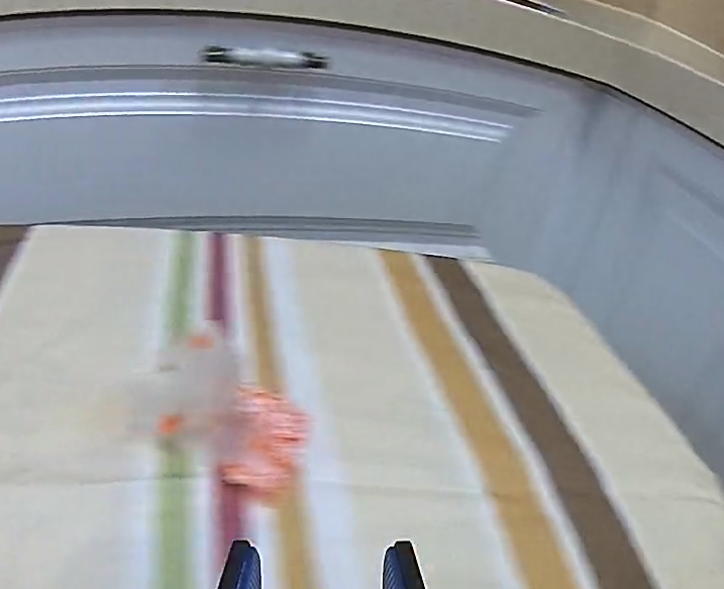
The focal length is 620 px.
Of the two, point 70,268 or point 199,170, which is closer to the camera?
point 70,268

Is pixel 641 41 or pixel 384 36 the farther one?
pixel 641 41

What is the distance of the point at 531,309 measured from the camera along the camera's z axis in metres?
0.391

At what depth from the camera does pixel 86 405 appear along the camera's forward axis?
0.780 ft

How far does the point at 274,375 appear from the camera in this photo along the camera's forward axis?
0.918 ft

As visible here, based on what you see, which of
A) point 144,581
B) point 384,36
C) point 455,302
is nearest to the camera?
point 144,581

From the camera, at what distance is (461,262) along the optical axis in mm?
429

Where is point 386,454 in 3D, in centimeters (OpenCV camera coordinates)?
(1.0, 6.5, 24.9)

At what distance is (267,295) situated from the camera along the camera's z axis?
1.107 feet

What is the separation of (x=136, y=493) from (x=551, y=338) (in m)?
0.257

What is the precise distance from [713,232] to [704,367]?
14.1 centimetres

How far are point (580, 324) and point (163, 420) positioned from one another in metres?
0.275

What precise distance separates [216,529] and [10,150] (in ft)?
1.606

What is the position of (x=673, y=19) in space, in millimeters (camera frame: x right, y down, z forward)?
(448, -418, 766)

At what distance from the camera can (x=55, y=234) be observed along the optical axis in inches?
14.07

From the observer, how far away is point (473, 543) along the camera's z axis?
21.7cm

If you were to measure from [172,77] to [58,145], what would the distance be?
127mm

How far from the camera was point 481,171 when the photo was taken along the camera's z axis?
0.730m

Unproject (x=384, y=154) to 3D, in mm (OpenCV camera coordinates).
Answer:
(25, -155, 675)

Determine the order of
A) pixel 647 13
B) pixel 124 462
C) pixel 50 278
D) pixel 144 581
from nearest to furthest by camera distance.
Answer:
pixel 144 581, pixel 124 462, pixel 50 278, pixel 647 13

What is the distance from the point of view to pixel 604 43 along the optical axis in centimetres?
66.2

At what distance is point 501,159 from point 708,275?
0.277 m

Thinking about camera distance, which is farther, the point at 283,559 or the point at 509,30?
the point at 509,30
